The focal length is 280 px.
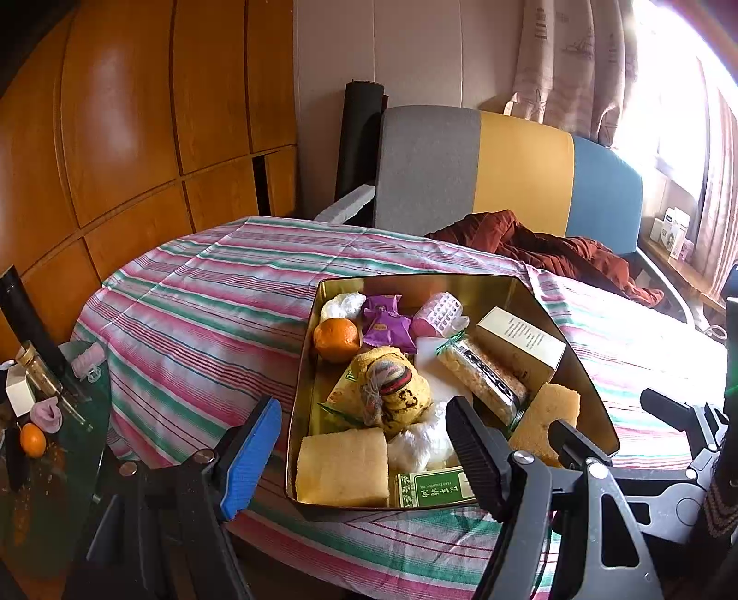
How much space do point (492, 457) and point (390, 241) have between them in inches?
20.57

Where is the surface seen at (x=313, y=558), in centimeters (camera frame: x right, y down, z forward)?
(-3.7, 17.7, 15.7)

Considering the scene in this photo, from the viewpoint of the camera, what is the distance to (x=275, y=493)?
0.648ft

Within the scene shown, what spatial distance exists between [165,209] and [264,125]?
1.991 feet

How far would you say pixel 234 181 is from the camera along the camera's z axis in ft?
2.993

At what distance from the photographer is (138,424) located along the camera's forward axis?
0.767 ft

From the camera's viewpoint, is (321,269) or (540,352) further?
(321,269)

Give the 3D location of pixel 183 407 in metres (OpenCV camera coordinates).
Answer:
(-0.196, 0.093, 0.257)

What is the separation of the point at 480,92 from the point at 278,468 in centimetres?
141.0

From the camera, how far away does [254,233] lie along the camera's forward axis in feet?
2.061

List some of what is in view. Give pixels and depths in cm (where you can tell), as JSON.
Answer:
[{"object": "yellow pouch", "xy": [392, 397], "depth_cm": 20.4}, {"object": "glass side table", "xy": [71, 481]}, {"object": "pink roller", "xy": [438, 314], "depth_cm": 32.4}, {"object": "green box", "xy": [433, 484], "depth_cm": 16.8}, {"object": "gold metal tin", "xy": [594, 402], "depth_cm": 19.5}]

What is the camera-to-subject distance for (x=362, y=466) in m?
0.180

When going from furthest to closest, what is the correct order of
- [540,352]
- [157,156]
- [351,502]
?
[157,156]
[540,352]
[351,502]

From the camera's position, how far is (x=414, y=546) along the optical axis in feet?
0.528

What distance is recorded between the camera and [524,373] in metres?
0.249

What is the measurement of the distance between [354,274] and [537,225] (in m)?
0.813

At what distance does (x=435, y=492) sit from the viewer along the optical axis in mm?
164
